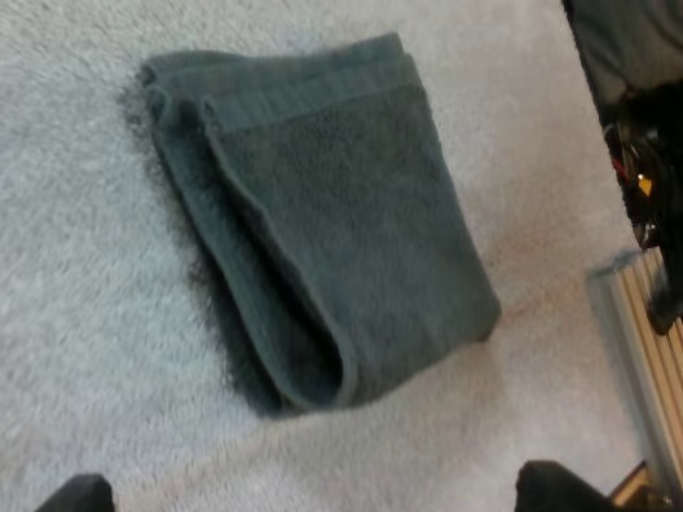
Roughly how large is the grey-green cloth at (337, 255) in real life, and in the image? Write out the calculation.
Real span ≈ 15.0 cm
Opposite edges: (269, 59), (385, 391)
Apparent span = √((385 − 269)² + (391 − 59)²) = 352 px
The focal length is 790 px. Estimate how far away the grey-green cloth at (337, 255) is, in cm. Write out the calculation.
Distance from the camera = focal length × real span ÷ apparent span = 790 × 15.0 ÷ 352 = 33.7 cm
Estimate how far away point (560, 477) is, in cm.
9.3
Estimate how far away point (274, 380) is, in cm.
29.2
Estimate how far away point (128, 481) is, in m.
0.260
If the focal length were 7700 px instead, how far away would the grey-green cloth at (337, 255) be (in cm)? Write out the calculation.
Distance from the camera = focal length × real span ÷ apparent span = 7700 × 15.0 ÷ 352 = 328.1 cm
